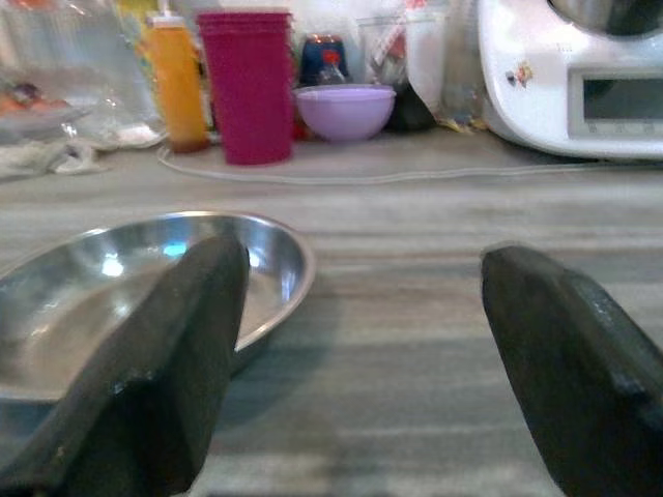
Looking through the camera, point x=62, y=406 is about 2.2 inches away.
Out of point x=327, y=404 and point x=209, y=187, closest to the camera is point x=327, y=404.
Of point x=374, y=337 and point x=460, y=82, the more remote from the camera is point x=460, y=82.
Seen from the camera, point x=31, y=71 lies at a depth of 26.1 inches.
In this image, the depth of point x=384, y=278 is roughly 9.3 inches.
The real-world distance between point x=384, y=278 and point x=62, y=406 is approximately 7.6 inches.
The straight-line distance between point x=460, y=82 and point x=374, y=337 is 21.9 inches.
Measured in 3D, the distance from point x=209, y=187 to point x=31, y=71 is 19.0 inches.
